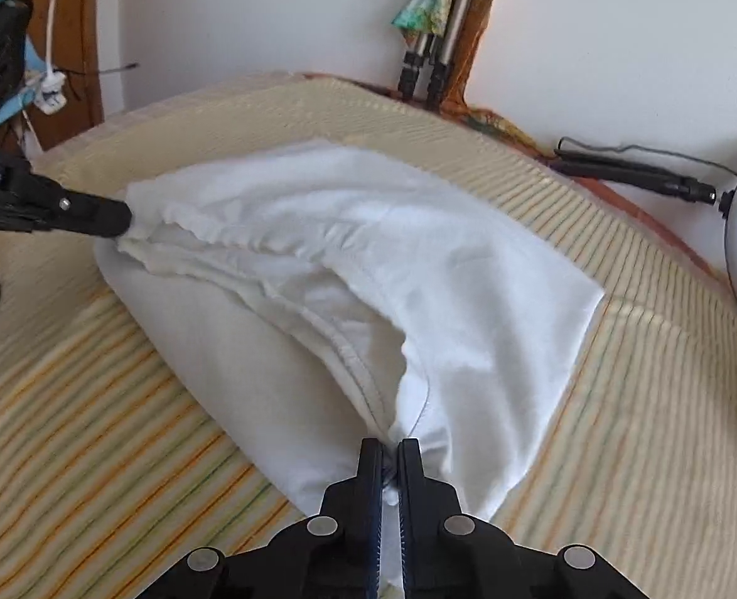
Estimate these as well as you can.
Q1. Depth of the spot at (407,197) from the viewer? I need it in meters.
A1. 0.205

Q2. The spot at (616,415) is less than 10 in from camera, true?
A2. yep

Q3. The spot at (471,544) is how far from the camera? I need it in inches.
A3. 2.5

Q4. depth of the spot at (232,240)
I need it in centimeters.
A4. 17.9

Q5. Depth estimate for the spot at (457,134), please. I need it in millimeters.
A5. 399

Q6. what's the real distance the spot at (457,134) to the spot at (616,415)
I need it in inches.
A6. 13.6

